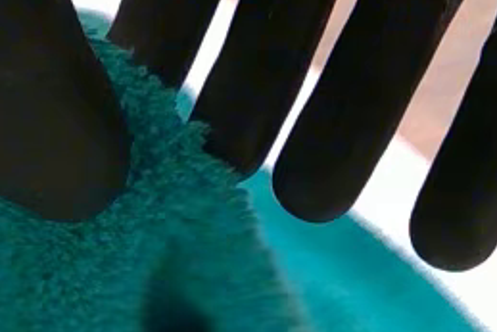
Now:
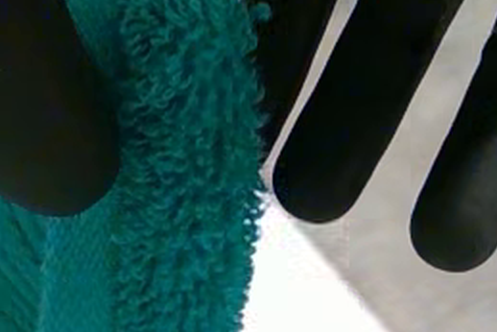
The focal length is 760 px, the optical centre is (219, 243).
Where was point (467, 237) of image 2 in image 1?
on the gripper
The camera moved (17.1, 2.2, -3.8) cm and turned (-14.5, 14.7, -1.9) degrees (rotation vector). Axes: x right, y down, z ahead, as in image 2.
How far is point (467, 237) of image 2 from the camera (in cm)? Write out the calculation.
In image 1: it moves with the camera, so can't triangulate
Estimated depth: about 11.9 cm
